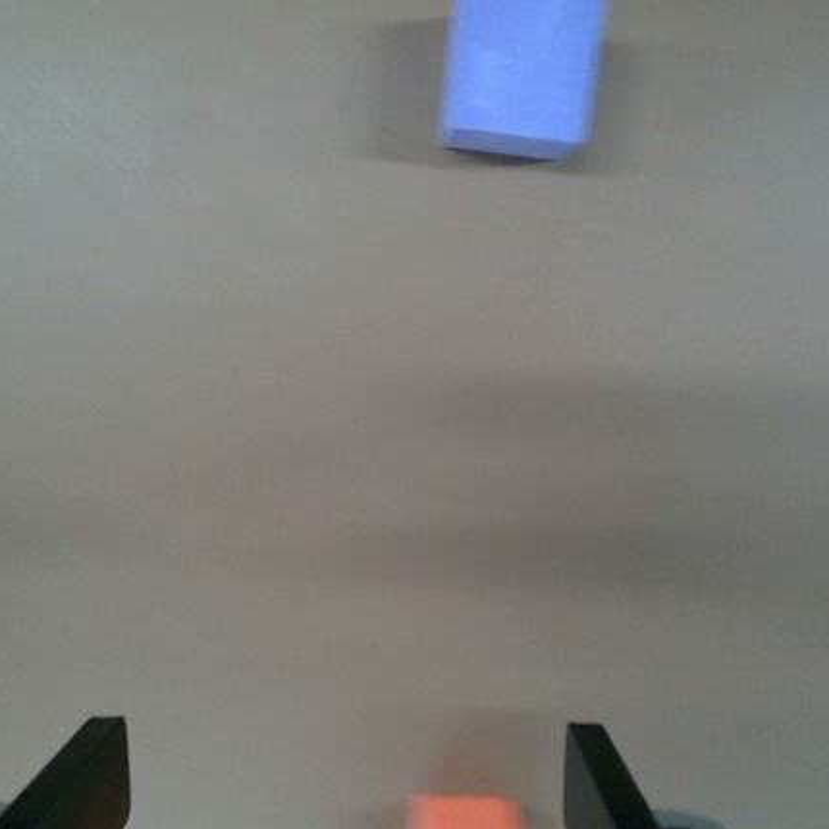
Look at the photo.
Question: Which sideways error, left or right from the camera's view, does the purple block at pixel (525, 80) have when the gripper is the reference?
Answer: right

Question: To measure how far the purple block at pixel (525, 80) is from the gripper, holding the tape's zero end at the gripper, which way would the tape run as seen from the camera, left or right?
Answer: right

